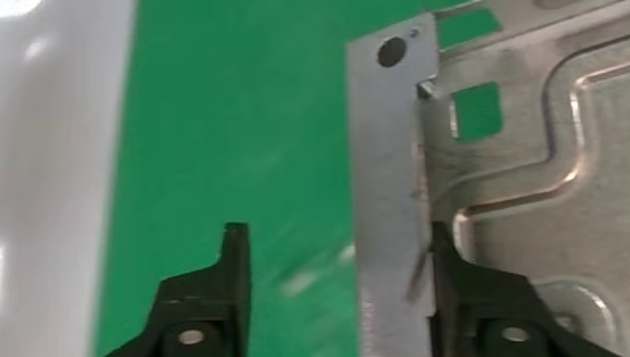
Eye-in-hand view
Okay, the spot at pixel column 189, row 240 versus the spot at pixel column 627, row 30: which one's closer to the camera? The spot at pixel column 627, row 30 is closer.
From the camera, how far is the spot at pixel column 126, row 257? That's 10.0 in.
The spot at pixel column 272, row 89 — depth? Somewhere near 10.0 in.
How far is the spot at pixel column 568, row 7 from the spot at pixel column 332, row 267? It comes to 3.9 in.
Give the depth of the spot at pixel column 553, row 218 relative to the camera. Close to 7.1 in.
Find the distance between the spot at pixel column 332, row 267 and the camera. Somewhere near 8.5 in.
